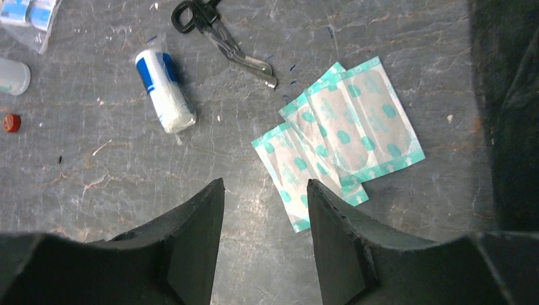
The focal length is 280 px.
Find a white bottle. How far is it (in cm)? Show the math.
Location: (14, 69)
Edge pixels: (15, 61), (15, 94)
Size in pixels = 94 - 61 = 33 px
Real size ~ 4.3 cm
Distance = focal length * real size / size in pixels = 280 * 4.3 / 33 = 36.5 cm
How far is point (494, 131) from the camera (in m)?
0.181
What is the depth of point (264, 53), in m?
0.253
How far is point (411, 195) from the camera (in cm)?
20.0
